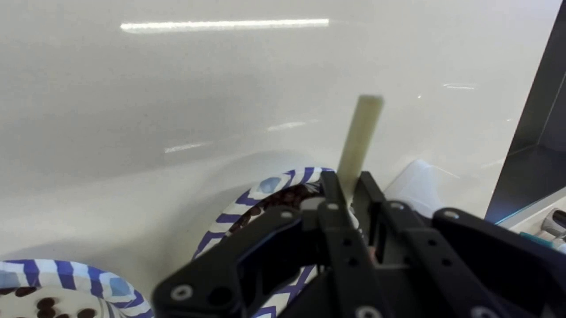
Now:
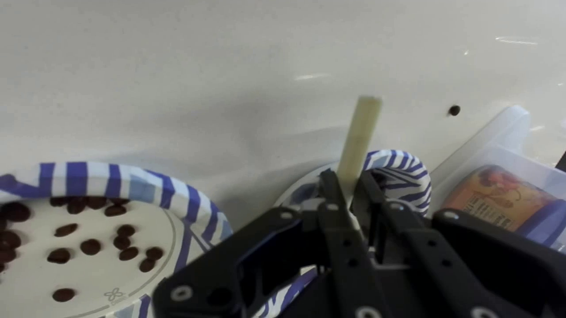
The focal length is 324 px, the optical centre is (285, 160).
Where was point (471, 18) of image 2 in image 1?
[346, 101]
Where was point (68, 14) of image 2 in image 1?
out of view
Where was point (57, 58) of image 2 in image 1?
out of view
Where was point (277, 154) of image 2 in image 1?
[185, 228]
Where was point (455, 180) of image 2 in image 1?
hidden
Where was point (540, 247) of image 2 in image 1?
on the gripper
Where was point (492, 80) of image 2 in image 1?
[387, 142]
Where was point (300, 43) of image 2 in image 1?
[187, 141]
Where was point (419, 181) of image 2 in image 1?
hidden
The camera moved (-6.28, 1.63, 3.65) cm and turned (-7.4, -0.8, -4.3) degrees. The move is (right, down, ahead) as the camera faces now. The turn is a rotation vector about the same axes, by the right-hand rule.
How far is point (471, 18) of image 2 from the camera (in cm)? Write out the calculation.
Match in image 1: (346, 101)
Lens distortion: small
Without the rotation = (346, 101) rotated by (7.4, 0.8, 4.3) degrees = (359, 61)
Shift in x = 359 - 471 = -112 px
Pixels from centre = 359 - 285 = 74 px
Depth = (focal length · move right - pixels from centre · move ahead) / shift = (324 · (-6.28) - 74 · 3.65) / (-112) = (-2034.72 - 270.1) / (-112) = -2304.82 / (-112) = 20.6 cm
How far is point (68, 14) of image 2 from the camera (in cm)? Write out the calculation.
Match in image 1: out of view, so can't triangulate
Depth by eye ≈ 11.2 cm
